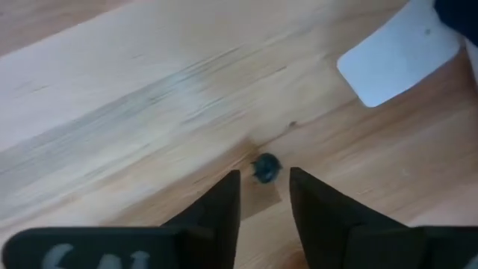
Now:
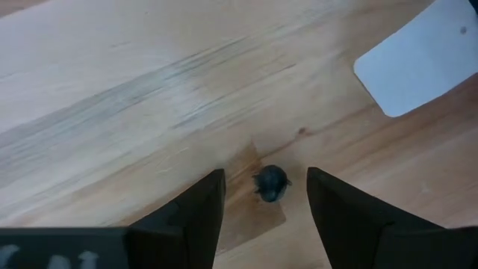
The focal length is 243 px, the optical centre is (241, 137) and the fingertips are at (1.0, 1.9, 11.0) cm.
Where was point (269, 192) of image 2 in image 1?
[264, 175]
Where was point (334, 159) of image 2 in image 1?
[321, 147]
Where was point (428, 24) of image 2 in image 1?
[399, 27]
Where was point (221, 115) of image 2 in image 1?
[222, 112]
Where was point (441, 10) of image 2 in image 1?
[408, 16]
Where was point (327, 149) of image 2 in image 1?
[315, 138]
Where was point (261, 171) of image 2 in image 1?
[258, 158]
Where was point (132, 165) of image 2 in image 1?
[150, 155]
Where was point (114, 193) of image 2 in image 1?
[136, 178]
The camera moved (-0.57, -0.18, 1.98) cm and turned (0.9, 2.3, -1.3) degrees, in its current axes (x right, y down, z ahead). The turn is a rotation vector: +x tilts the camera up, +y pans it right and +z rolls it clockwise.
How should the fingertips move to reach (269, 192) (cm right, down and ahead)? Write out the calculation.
Same point in image 1: (264, 175)
Lens distortion: small
With the camera's turn undone = (264, 175) rotated by (-0.9, -2.3, 1.3) degrees = (253, 179)
Parallax in x = 253 - 269 = -16 px
Pixels from centre = 253 - 241 = 12 px
Depth = (focal length × move right - pixels from centre × move ahead) / parallax = (243 × (-0.57) - 12 × 1.98) / (-16) = (-138.51 - 23.76) / (-16) = -162.27 / (-16) = 10.1 cm
Right of the camera = (x - centre x) × depth / focal length = (269 - 241) × 10.1 / 243 = 1.2 cm
Down from the camera = (y - centre y) × depth / focal length = (192 - 137) × 10.1 / 243 = 2.3 cm
From the fingertips = (right, down, depth) - fingertips = (1.2, 2.3, 10.1) - (1.0, 1.9, 11.0) = (0.2, 0.4, -0.9) cm
Is that point where the fingertips would close? yes
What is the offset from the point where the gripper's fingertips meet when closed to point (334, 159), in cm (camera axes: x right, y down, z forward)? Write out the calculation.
Same point in image 1: (321, 147)
Lens distortion: small
With the camera's turn undone = (321, 147) rotated by (-0.9, -2.3, 1.3) degrees = (310, 152)
Parallax in x = 310 - 334 = -24 px
Pixels from centre = 310 - 241 = 69 px
Depth = (focal length × move right - pixels from centre × move ahead) / parallax = (243 × (-0.57) - 69 × 1.98) / (-24) = (-138.51 - 136.62) / (-24) = -275.13 / (-24) = 11.5 cm
Right of the camera = (x - centre x) × depth / focal length = (334 - 241) × 11.5 / 243 = 4.4 cm
Down from the camera = (y - centre y) × depth / focal length = (159 - 137) × 11.5 / 243 = 1.0 cm
From the fingertips = (right, down, depth) - fingertips = (4.4, 1.0, 11.5) - (1.0, 1.9, 11.0) = (3.4, -0.9, 0.5) cm
Is that point where the fingertips would close? maybe
